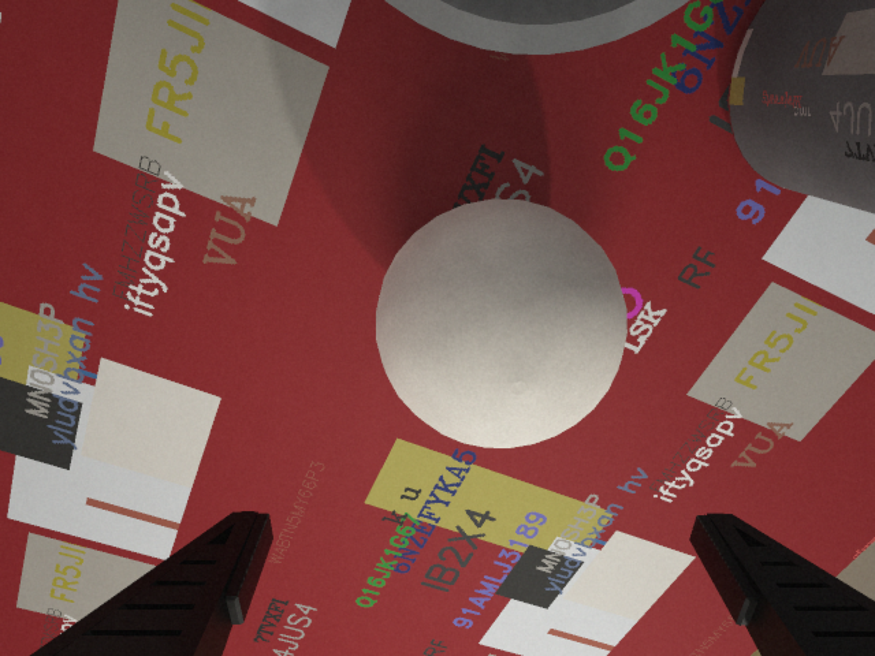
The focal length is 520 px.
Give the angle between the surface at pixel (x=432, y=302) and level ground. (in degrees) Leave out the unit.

50

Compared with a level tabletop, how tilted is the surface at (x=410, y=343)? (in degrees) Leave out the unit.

49

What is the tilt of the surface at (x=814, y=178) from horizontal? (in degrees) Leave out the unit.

90

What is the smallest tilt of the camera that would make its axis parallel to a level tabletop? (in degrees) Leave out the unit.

65

